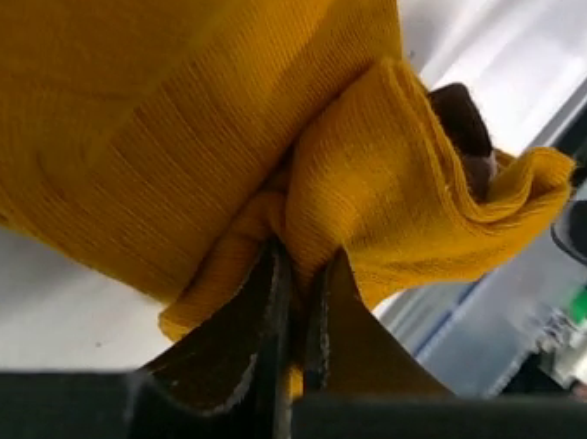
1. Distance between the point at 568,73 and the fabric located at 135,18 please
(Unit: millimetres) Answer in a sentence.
That's roughly 231 mm.
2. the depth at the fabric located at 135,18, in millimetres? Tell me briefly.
Around 88 mm.
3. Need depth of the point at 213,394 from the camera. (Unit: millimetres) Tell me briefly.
73 mm, roughly.
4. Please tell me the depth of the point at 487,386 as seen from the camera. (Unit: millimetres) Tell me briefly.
705 mm from the camera.
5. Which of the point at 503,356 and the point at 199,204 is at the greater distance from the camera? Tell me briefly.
Farther: the point at 503,356
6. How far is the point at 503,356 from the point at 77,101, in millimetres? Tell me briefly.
Approximately 626 mm.
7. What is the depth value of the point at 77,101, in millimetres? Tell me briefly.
Around 92 mm.
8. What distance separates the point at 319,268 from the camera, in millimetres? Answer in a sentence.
Its depth is about 128 mm.
